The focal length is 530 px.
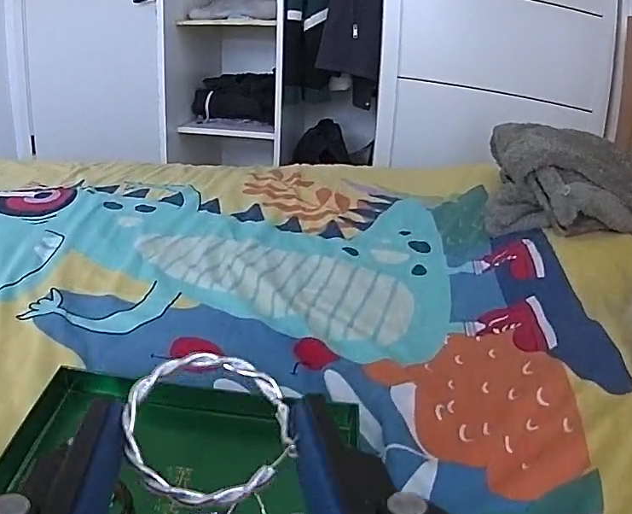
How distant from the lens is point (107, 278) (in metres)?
0.71

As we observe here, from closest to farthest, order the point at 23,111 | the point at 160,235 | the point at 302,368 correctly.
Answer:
1. the point at 302,368
2. the point at 160,235
3. the point at 23,111

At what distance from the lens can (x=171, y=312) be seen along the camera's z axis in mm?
638

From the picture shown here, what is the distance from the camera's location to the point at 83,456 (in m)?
0.09

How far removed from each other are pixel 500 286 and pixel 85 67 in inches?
87.39

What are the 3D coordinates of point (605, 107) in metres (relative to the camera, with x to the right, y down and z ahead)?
(0.921, -0.454, 1.408)

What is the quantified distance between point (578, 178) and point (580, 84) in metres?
0.85

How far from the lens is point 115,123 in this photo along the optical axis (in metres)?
2.30

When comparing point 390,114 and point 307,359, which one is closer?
point 307,359

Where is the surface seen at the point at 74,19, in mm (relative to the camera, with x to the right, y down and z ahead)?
(-1093, -1149, 2109)

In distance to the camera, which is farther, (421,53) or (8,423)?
(421,53)

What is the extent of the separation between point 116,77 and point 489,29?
65.44 inches

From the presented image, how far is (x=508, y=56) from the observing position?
1413mm

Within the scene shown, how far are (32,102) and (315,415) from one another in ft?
9.10

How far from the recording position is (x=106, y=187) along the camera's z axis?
1061mm

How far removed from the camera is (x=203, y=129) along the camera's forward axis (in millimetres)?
1741

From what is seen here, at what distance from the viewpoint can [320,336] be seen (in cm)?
60.5

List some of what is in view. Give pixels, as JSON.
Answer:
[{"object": "twisted silver bangle", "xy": [209, 436]}]
